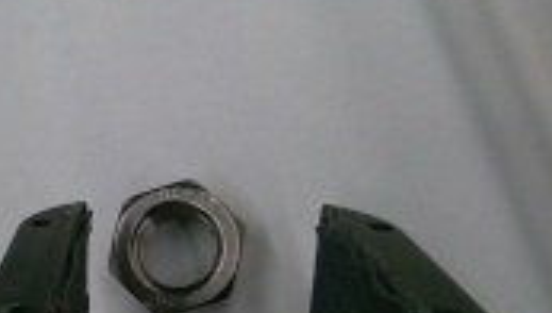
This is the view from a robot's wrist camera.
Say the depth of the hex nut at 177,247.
Close to 12.6 centimeters.
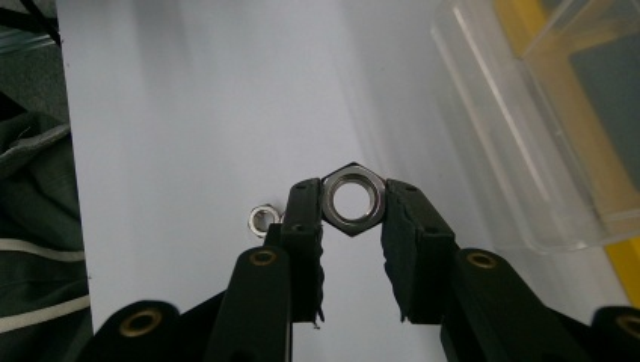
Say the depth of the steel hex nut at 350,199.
Close to 22.9 centimeters.
